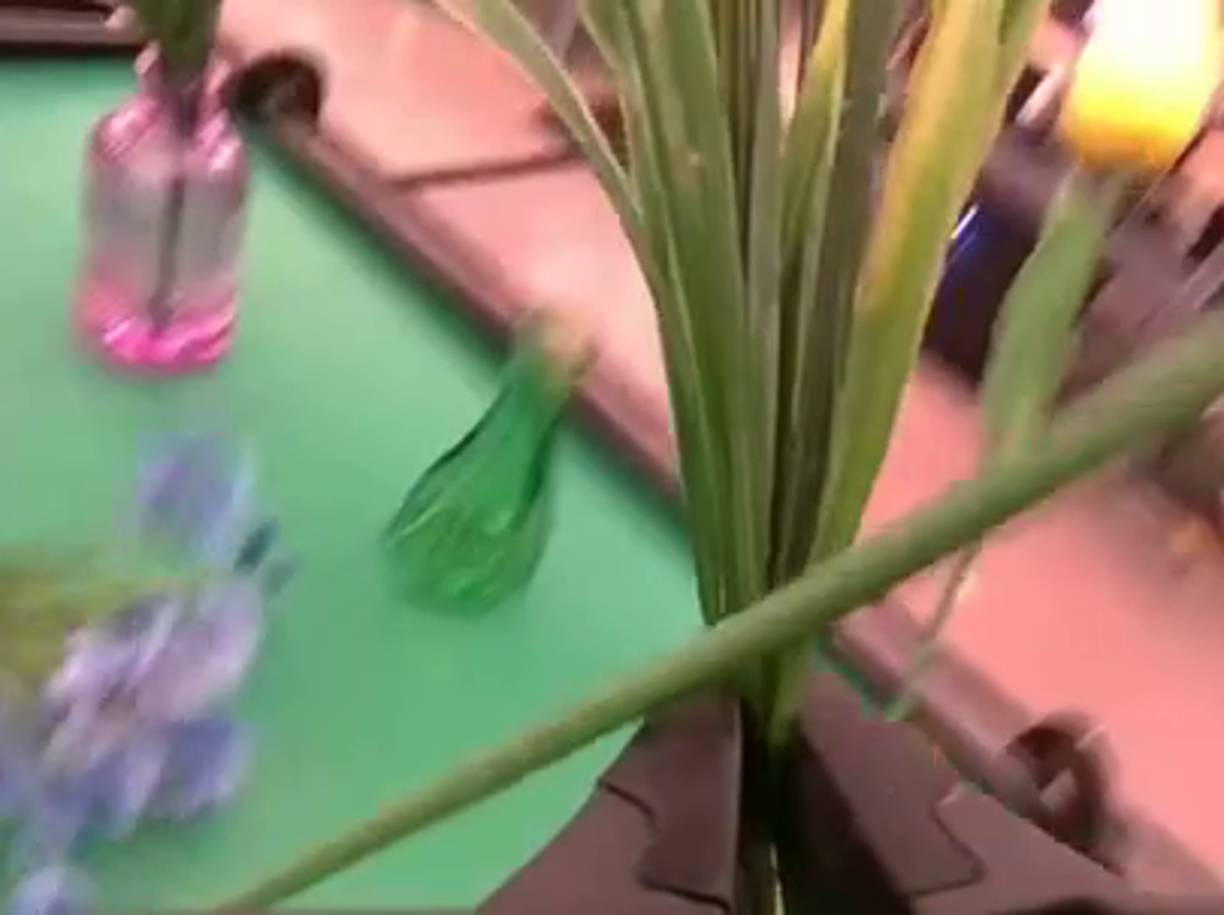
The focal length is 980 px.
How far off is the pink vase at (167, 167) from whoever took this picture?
37.5cm

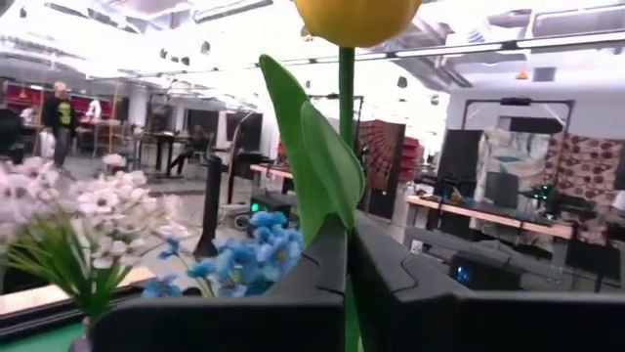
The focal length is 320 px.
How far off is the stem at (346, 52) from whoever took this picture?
9.6cm

